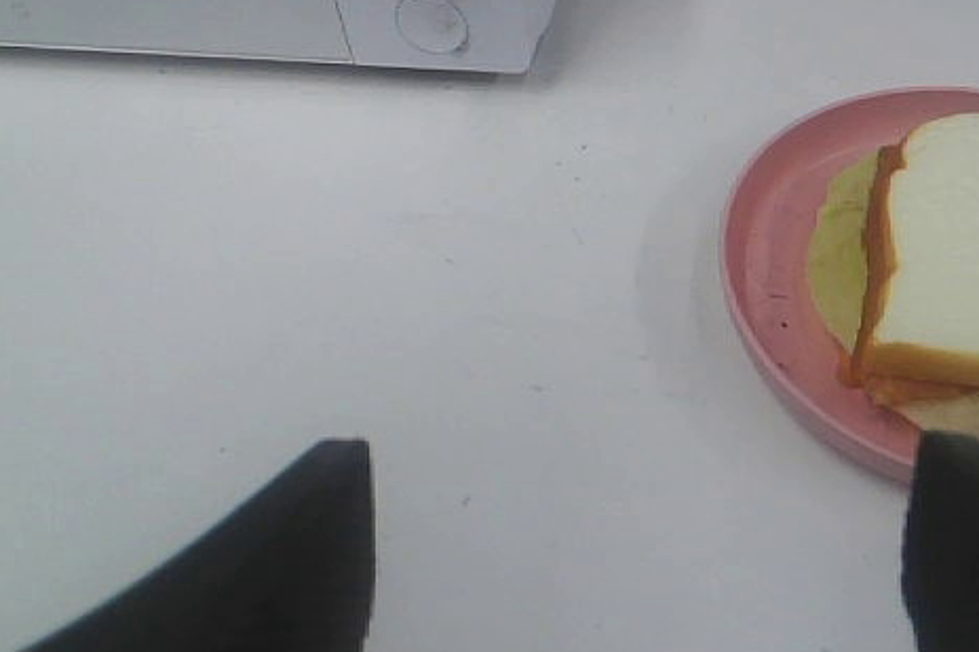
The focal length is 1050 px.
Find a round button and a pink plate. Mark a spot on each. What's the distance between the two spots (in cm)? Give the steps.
Round button: at (431, 24), depth ~ 51.8 cm
Pink plate: at (781, 188), depth ~ 47.4 cm
Difference across the image ~ 18.6 cm
Depth difference = 51.8 - 47.4 = 4.4 cm
Distance = sqrt(difference across the image**2 + depth difference**2) = sqrt(18.6**2 + 4.4**2) = 19.1 cm
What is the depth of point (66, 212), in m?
0.502
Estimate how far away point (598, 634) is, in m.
0.359
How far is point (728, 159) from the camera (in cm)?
51.3
